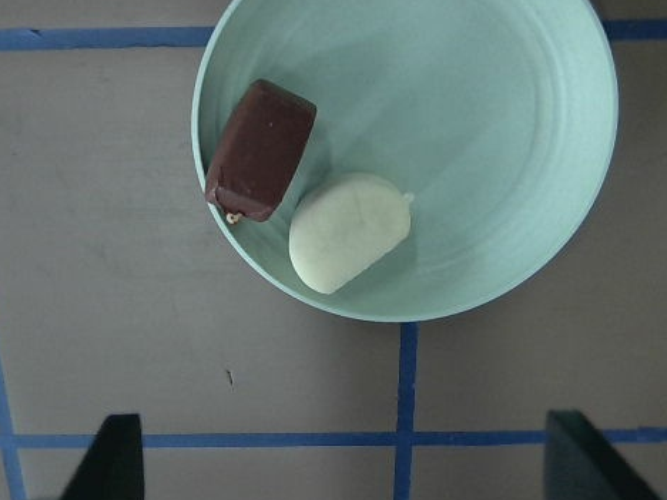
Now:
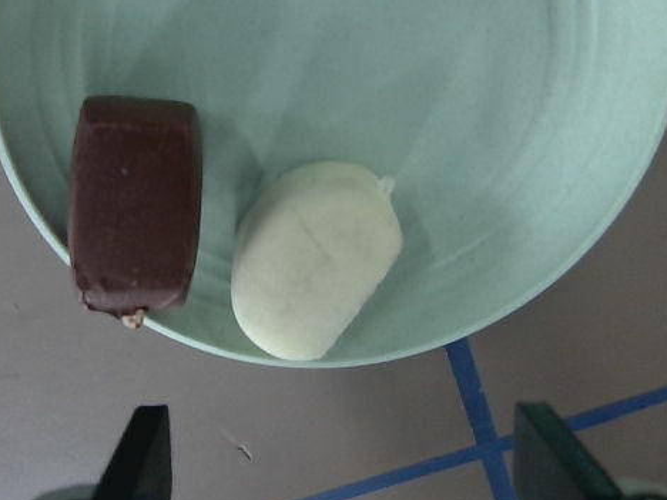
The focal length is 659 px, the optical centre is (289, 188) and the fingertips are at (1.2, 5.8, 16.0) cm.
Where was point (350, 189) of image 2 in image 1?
[388, 189]
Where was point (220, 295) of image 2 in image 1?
[272, 241]
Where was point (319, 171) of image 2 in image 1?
[370, 176]
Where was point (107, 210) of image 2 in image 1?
[252, 142]
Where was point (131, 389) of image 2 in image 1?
[175, 296]
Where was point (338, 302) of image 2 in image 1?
[357, 255]
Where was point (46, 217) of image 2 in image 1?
[199, 142]
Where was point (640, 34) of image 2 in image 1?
[582, 161]
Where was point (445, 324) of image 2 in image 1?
[411, 309]
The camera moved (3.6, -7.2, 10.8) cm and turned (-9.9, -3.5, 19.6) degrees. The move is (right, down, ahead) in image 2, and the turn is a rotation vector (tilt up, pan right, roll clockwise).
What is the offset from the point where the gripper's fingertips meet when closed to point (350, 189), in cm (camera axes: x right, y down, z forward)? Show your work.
Match in image 1: (388, 189)
Lens distortion: small
Corrected for the turn = (388, 189) rotated by (9.9, 3.5, -19.6) degrees = (406, 34)
Disparity in y = 34 − 189 = -155 px
Pixels from centre = 34 − 188 = -154 px
Depth = (focal length × move down − pixels from centre × move ahead) / disparity = (659 × (-7.2) − (-154) × 10.8) / (-155) = (-4744.8 − (-1663.2)) / (-155) = -3081.6 / (-155) = 19.9 cm
Right of the camera = (x − centre x) × depth / focal length = (350 − 289) × 19.9 / 659 = 1.8 cm
Down from the camera = (y − centre y) × depth / focal length = (189 − 188) × 19.9 / 659 = 0.0 cm
From the fingertips = (right, down, depth) − fingertips = (1.8, 0.0, 19.9) − (1.2, 5.8, 16.0) = (0.6, -5.8, 3.9) cm
If I closed now, would that point be between the fingertips? no
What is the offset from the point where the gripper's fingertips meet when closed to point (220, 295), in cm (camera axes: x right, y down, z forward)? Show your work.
Match in image 1: (272, 241)
Lens distortion: small
Corrected for the turn = (272, 241) rotated by (9.9, 3.5, -19.6) degrees = (311, 125)
Disparity in y = 125 − 295 = -170 px
Pixels from centre = 125 − 188 = -63 px
Depth = (focal length × move down − pixels from centre × move ahead) / disparity = (659 × (-7.2) − (-63) × 10.8) / (-170) = (-4744.8 − (-680.4)) / (-170) = -4064.4 / (-170) = 23.9 cm
Right of the camera = (x − centre x) × depth / focal length = (220 − 289) × 23.9 / 659 = -2.5 cm
Down from the camera = (y − centre y) × depth / focal length = (295 − 188) × 23.9 / 659 = 3.9 cm
From the fingertips = (right, down, depth) − fingertips = (-2.5, 3.9, 23.9) − (1.2, 5.8, 16.0) = (-3.7, -1.9, 7.9) cm
If I closed now, would that point be between the fingertips? no
